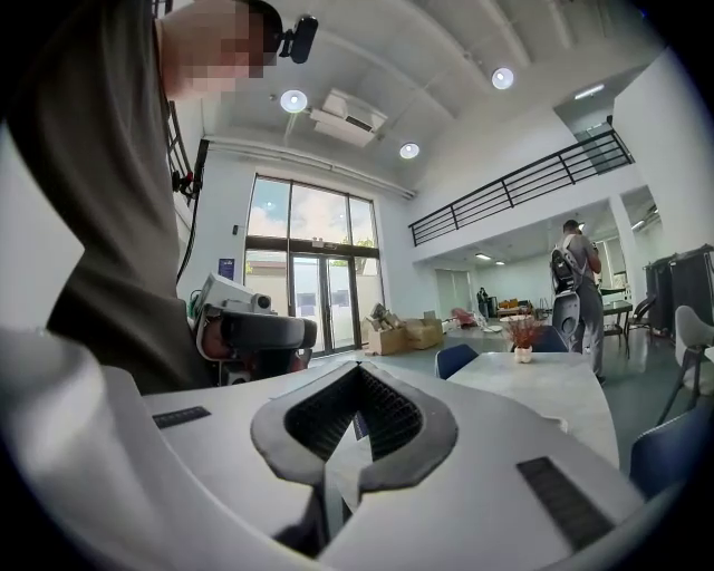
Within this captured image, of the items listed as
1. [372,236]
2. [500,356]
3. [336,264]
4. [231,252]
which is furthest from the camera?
[372,236]

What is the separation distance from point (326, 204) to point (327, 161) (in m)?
1.168

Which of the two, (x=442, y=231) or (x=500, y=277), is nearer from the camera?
(x=442, y=231)

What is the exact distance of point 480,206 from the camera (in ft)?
11.476

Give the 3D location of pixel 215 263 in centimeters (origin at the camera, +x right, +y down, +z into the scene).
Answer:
(-267.4, -29.6, 260.5)

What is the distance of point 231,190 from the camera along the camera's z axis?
2.903 m

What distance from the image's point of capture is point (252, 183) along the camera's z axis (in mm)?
3169

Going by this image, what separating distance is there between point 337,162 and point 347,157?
62.7 centimetres

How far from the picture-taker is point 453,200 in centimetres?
409.5

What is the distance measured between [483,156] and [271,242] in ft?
18.579

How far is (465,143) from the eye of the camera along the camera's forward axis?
3444 mm

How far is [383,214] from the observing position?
4967 millimetres

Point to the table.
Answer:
[542, 385]

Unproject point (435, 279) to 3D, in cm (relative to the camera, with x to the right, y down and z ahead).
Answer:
(258.4, -0.7, 538.5)

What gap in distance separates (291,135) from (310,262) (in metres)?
3.543

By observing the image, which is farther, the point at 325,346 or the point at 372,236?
the point at 372,236

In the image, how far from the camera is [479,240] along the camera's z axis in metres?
3.547

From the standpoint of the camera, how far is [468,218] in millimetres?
3784
